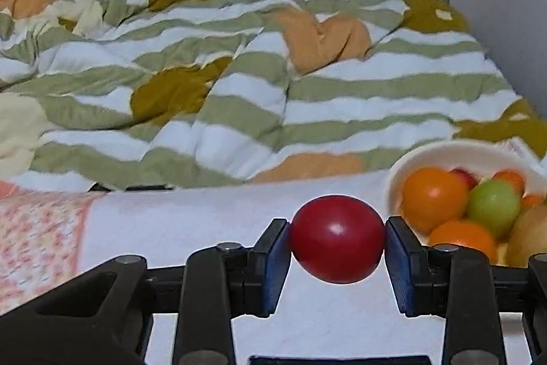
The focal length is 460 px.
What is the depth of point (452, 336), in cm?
7.0
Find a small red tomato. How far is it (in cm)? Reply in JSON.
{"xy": [334, 234], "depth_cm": 14.2}
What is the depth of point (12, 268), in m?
0.304
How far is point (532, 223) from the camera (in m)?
0.345
